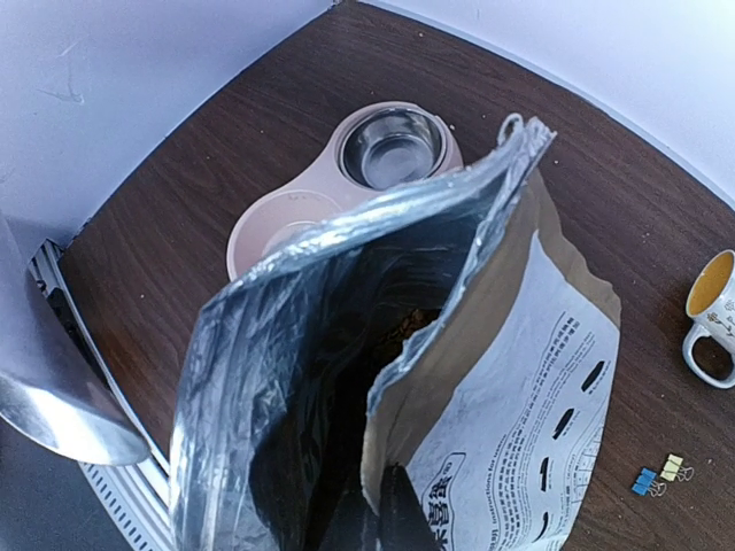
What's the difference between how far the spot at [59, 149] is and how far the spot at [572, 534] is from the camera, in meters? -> 0.156 m
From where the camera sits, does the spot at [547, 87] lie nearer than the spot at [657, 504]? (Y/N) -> N
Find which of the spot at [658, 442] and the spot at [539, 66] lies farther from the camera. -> the spot at [539, 66]
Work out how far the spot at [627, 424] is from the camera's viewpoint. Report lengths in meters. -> 0.315 m
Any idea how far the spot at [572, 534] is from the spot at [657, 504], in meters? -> 0.101 m
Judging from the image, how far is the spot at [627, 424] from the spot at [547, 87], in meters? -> 0.448 m
